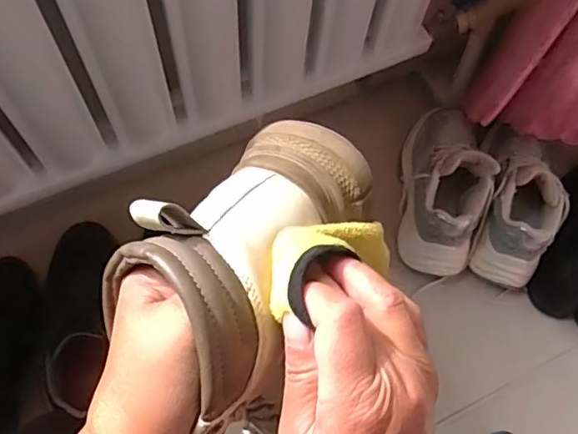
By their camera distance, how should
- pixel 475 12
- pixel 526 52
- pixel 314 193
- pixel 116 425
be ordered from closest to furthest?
pixel 116 425
pixel 314 193
pixel 526 52
pixel 475 12

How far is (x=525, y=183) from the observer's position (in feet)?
2.420

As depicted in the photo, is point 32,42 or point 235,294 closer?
point 235,294

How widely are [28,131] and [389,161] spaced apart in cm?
50.6

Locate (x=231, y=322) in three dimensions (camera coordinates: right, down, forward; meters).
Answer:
(-0.024, 0.045, 0.238)

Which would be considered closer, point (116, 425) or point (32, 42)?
point (116, 425)

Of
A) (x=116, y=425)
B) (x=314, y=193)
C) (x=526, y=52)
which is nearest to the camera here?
(x=116, y=425)

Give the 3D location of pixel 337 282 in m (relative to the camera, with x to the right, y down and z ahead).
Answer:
(0.023, 0.031, 0.265)

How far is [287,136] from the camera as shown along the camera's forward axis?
0.309 metres

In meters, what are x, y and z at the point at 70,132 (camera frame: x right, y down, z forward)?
(-0.224, -0.087, 0.573)

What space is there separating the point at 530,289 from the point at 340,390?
0.660 metres

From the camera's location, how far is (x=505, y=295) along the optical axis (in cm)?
80.9

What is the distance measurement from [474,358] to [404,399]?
2.005 ft

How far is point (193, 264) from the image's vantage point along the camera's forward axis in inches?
9.41

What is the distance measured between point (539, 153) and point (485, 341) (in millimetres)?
278

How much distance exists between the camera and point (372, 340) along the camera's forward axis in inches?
9.22

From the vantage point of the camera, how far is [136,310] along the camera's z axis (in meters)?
0.240

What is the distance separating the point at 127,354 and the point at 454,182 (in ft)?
2.071

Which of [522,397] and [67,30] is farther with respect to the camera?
[522,397]

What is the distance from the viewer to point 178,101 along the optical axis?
24.93 inches

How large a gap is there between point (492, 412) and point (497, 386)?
0.037 metres

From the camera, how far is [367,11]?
0.624 m

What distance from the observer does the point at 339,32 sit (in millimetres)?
630
